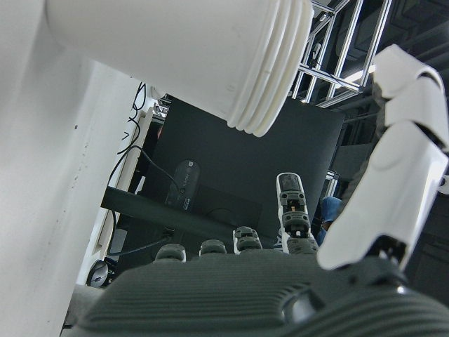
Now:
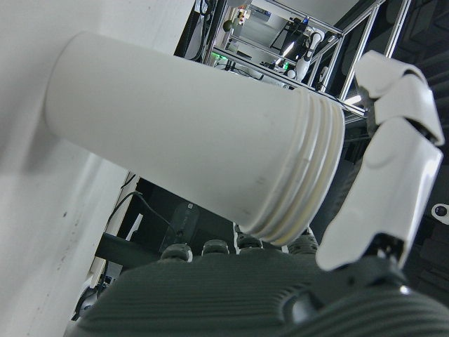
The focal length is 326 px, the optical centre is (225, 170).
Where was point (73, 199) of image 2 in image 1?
[82, 113]
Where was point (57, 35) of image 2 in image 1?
out of view
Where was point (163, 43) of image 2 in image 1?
out of view
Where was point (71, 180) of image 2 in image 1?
[79, 90]
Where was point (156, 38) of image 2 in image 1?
out of view
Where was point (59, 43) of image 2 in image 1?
out of view
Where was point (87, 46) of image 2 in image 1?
out of view
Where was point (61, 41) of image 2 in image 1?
out of view
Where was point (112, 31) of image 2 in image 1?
out of view
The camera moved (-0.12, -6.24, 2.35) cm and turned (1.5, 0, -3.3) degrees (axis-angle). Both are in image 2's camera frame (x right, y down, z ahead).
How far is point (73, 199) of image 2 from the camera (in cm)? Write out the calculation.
Same point in image 1: (82, 113)
Lens distortion: small
With the camera's turn undone = (82, 113) rotated by (-1.5, 0, 3.3) degrees = (86, 114)
Shift in y = 114 - 199 = -85 px
Pixels from centre = 114 - 170 = -56 px
Depth = (focal length * move down - pixels from centre * move ahead) / shift = (326 * (-6.24) - (-56) * 2.35) / (-85) = (-2034.24 - (-131.6)) / (-85) = -1902.64 / (-85) = 22.4 cm
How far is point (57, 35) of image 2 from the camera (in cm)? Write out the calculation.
Same point in image 1: out of view, so can't triangulate
Estimated depth: about 12.8 cm
